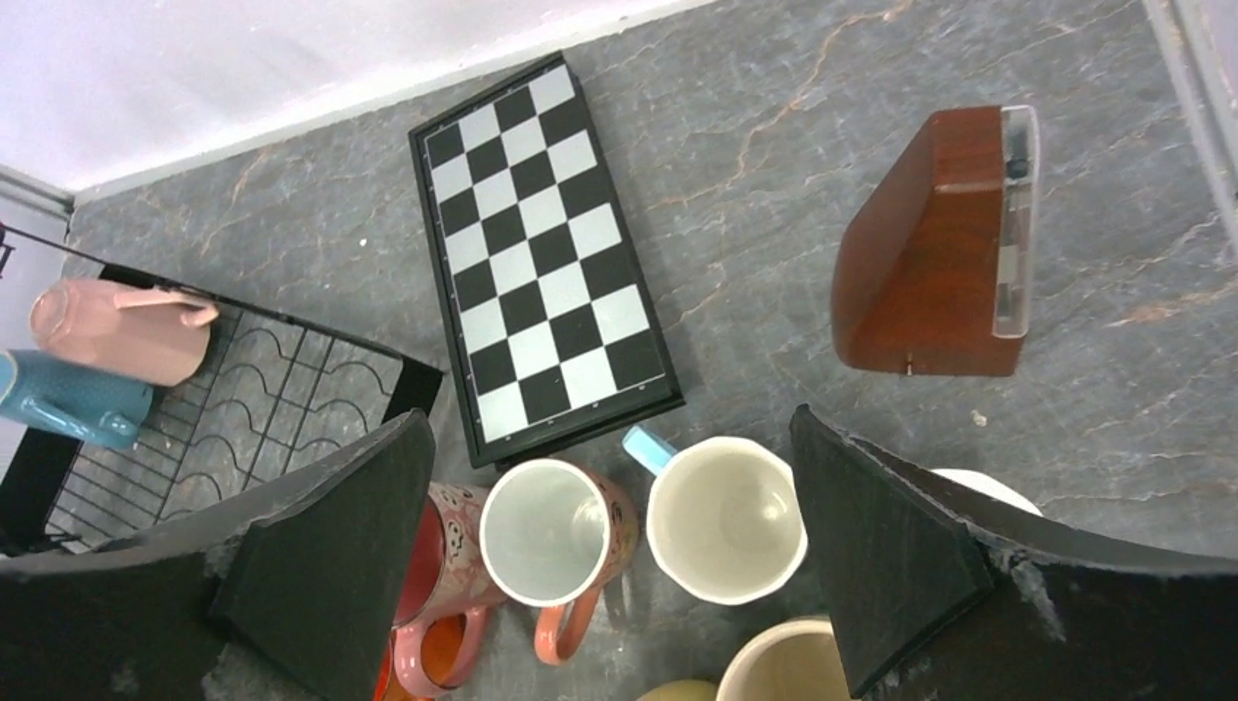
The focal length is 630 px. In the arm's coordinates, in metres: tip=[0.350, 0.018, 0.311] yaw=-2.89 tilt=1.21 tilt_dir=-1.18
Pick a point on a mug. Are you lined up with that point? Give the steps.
Mug: at (724, 525)
Spot straight below the gripper: (752, 495)
Offset right in the image ≈ -0.017 m
Offset up in the image ≈ -0.016 m
Image right, in the arm's axes = (cos(yaw), sin(yaw)) = (cos(-2.89), sin(-2.89)) = (-0.969, -0.249)
Image up, in the arm's axes = (-sin(yaw), cos(yaw)) = (0.249, -0.969)
Move = offset right · image right + offset up · image up = -0.017 · (-0.969, -0.249) + (-0.016) · (0.249, -0.969) = (0.012, 0.020) m
New position = tip + move = (0.350, 0.018) + (0.012, 0.020) = (0.362, 0.038) m
Length of the move = √(0.012² + 0.020²) = 0.023 m
Lined up (within 0.02 m)? 0.023 ≥ 0.02, so no
